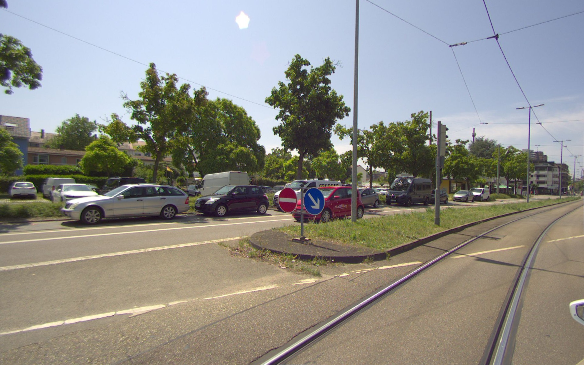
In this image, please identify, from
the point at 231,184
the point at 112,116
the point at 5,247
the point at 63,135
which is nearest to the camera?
the point at 5,247

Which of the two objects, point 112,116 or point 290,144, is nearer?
point 112,116

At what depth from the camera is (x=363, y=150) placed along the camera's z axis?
1089 inches

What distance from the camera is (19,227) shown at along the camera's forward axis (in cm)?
982

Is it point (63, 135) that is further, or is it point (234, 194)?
point (63, 135)

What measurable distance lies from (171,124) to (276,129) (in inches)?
281

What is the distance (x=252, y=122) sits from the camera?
155 feet

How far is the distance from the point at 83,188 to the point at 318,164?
46.0 m

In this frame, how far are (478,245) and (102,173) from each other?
43822 millimetres

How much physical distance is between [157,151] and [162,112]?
6.44ft

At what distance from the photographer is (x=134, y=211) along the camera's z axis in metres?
11.6

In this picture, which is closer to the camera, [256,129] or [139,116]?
[139,116]

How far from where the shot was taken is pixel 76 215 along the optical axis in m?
10.3

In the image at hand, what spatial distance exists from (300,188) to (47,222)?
38.1 feet

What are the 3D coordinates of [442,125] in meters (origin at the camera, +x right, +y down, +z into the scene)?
(5.33, -2.04, 10.80)

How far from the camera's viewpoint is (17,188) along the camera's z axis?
85.1 feet

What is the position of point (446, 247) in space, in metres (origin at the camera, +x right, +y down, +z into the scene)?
(3.90, 1.54, 7.68)

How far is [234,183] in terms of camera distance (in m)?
24.3

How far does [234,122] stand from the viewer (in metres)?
42.1

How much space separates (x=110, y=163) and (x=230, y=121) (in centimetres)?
1669

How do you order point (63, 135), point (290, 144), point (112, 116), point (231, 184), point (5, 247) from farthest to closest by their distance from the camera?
point (63, 135), point (231, 184), point (290, 144), point (112, 116), point (5, 247)

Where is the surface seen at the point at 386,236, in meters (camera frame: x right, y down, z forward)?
(2.45, 1.32, 8.00)

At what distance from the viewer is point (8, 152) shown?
92.3 ft
